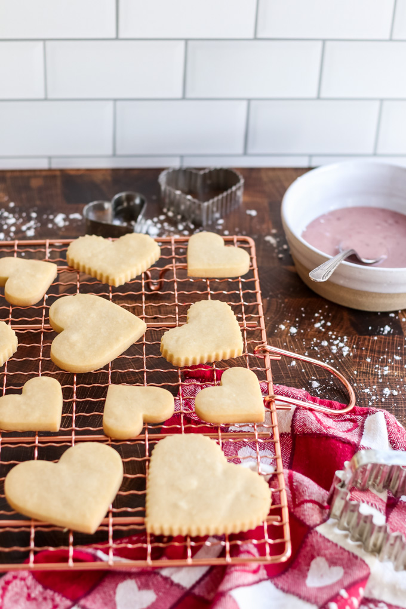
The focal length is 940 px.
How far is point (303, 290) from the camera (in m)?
0.836
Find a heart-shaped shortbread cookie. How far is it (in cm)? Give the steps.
Pixel: (201, 489)
Edges: (149, 474), (268, 510)
Apparent size = sqrt((268 - 149)**2 + (510 - 474)**2) = 124 px
Physical size ~ 8.0 cm
Depth = focal length * physical size / apparent size = 940 * 8.0 / 124 = 60.6 cm
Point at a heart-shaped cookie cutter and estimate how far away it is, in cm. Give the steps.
Pixel: (201, 192)
Edges: (160, 191), (242, 193)
Apparent size = sqrt((242 - 160)**2 + (193 - 191)**2) = 82 px
Physical size ~ 8.0 cm
Depth = focal length * physical size / apparent size = 940 * 8.0 / 82 = 91.7 cm
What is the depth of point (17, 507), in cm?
60.5
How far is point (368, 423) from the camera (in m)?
0.709
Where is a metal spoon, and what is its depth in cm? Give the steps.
Pixel: (335, 263)
Edges: (308, 274), (384, 254)
Apparent size = sqrt((384 - 308)**2 + (274 - 254)**2) = 79 px
Physical size ~ 6.4 cm
Depth = focal length * physical size / apparent size = 940 * 6.4 / 79 = 76.2 cm
